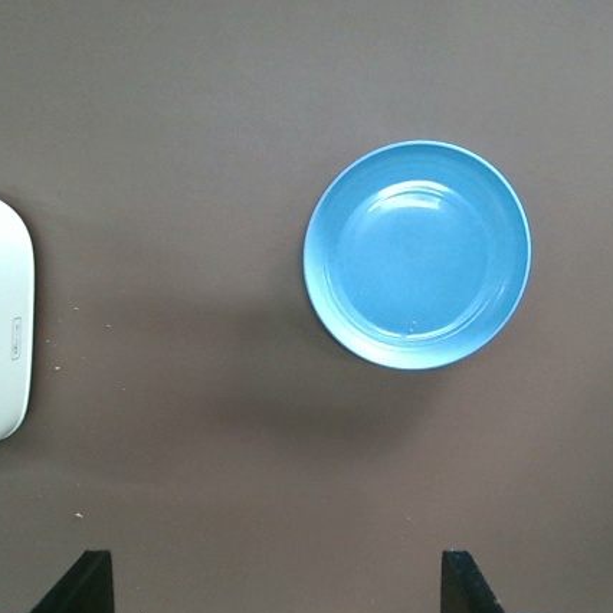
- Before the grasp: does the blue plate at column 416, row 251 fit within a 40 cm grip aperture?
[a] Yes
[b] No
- a
